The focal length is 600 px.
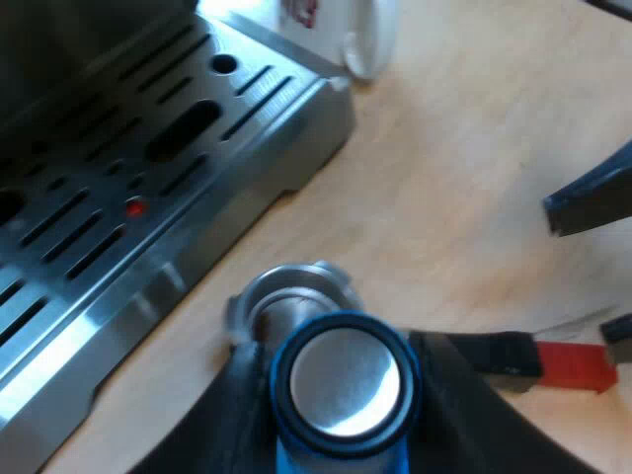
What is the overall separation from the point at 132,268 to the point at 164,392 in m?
0.069

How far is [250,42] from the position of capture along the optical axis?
38.2cm

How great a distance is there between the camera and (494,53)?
0.482 metres

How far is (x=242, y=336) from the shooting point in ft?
0.843

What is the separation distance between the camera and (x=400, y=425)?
9.5cm

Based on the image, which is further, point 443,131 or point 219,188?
point 443,131

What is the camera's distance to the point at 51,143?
325mm

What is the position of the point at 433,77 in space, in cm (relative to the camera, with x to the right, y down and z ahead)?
(8.4, -13.4, 46.2)

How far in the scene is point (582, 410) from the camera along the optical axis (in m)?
0.320

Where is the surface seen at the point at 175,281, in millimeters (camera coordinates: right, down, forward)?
(-76, 15, 306)

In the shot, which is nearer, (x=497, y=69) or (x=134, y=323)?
(x=134, y=323)

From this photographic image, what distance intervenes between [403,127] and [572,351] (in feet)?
0.642

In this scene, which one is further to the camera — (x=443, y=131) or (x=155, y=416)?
(x=443, y=131)

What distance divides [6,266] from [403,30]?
354 mm

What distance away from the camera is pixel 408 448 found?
11.5 cm

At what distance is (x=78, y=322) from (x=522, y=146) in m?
0.314

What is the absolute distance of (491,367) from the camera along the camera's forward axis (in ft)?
0.980
